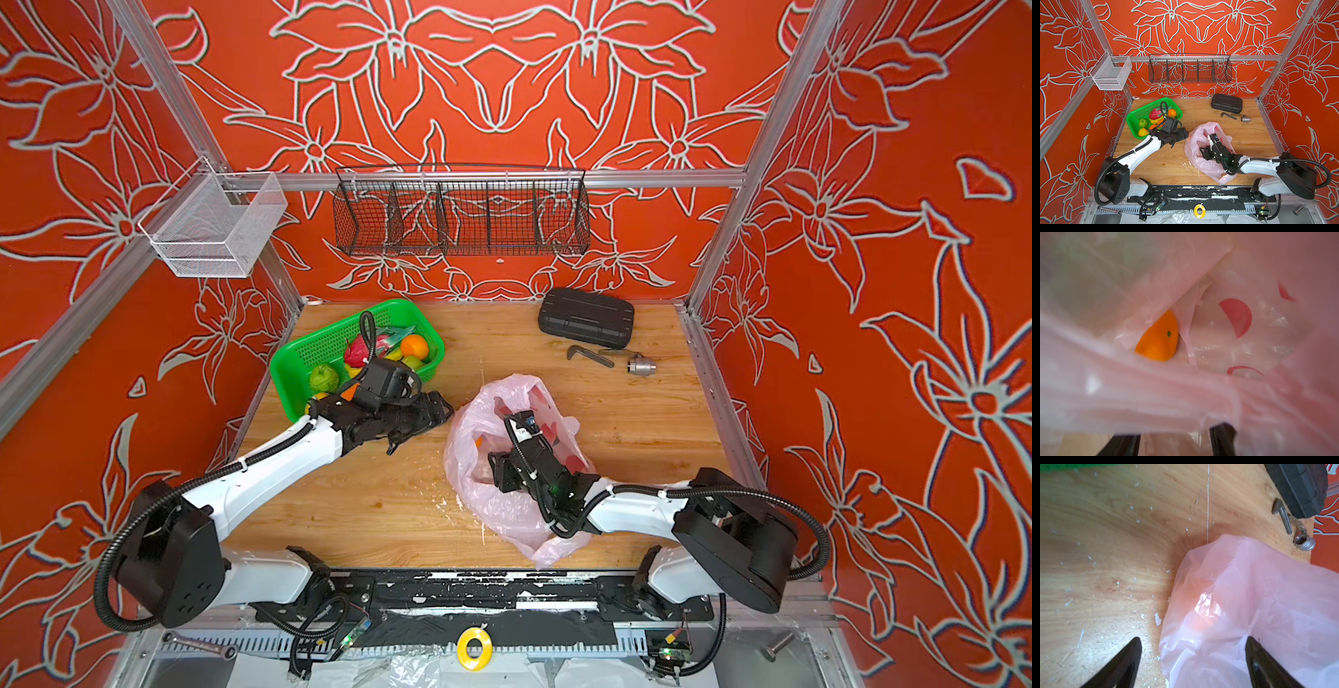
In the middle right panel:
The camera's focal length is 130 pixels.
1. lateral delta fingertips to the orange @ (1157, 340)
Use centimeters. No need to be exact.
2 centimeters left
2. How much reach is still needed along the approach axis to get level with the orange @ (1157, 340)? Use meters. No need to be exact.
0.08 meters
